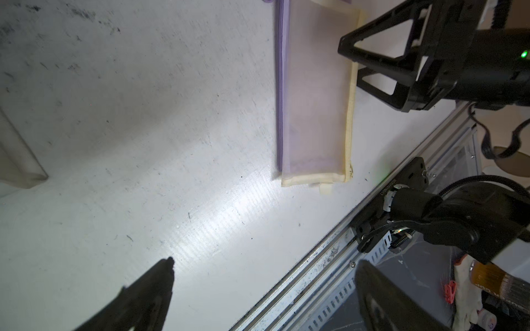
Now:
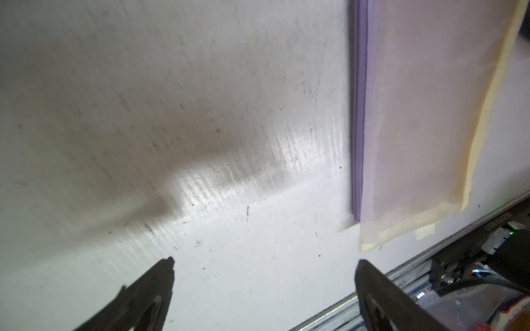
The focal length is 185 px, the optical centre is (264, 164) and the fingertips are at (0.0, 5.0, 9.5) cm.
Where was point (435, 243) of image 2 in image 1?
[347, 213]
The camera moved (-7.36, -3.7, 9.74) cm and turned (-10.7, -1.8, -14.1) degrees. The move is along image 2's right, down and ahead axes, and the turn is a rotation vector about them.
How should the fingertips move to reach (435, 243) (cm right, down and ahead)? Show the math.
Match in image 1: (347, 213)
Lens distortion: small
Without the rotation = (347, 213) rotated by (10.7, 1.8, 14.1) degrees = (341, 197)
Shift in x = 341 - 435 = -94 px
Pixels from centre = 341 - 264 = 77 px
Depth = (focal length × move right - pixels from centre × move ahead) / shift = (185 × (-7.36) - 77 × 9.74) / (-94) = (-1361.6 - 749.98) / (-94) = -2111.58 / (-94) = 22.5 cm
Right of the camera ≈ 20.9 cm
Down from the camera ≈ 9.0 cm
From the fingertips = (right, down, depth) - fingertips = (20.9, 9.0, 22.5) - (0.0, 5.0, 9.5) = (20.9, 4.0, 13.0) cm
Would the fingertips close on that exact spot? no
